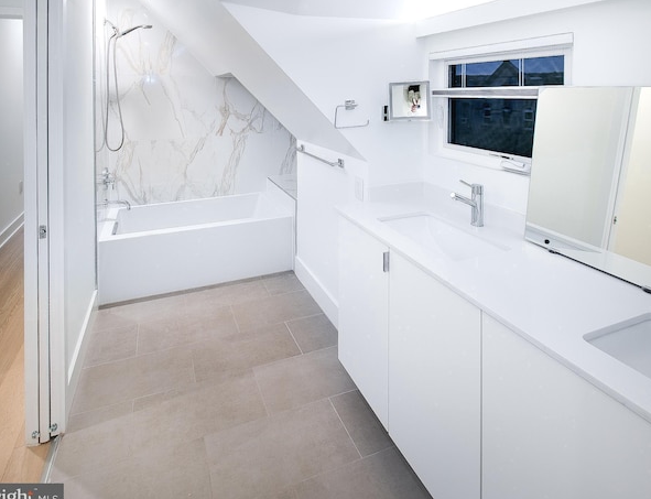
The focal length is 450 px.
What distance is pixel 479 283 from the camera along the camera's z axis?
132 cm

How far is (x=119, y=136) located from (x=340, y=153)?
7.93ft

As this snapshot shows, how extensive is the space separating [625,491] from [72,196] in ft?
8.08

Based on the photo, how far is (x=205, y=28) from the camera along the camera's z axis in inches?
106

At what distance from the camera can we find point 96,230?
10.5 feet

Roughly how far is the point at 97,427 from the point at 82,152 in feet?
5.00

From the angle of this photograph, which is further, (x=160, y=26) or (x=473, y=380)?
(x=160, y=26)

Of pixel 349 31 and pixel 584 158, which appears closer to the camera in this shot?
pixel 584 158

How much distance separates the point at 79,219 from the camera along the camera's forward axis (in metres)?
2.55

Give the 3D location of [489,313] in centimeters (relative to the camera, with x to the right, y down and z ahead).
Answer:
(42, 16, 117)

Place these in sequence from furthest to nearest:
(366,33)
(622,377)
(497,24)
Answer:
(366,33)
(497,24)
(622,377)

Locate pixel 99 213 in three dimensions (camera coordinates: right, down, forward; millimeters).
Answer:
(-1709, -276, 3446)

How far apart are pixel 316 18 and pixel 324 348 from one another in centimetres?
177

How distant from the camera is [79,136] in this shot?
8.30ft

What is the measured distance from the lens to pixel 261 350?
2679mm

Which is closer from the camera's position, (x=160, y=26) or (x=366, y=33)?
(x=366, y=33)

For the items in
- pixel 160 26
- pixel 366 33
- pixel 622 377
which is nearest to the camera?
pixel 622 377

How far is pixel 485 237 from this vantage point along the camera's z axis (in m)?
1.81

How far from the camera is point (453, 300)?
4.42 ft

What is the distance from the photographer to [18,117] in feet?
6.21

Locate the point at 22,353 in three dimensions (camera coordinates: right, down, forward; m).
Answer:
(-1.65, 0.56, 2.50)

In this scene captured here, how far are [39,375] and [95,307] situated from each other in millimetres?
1253

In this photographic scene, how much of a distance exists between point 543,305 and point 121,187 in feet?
13.0
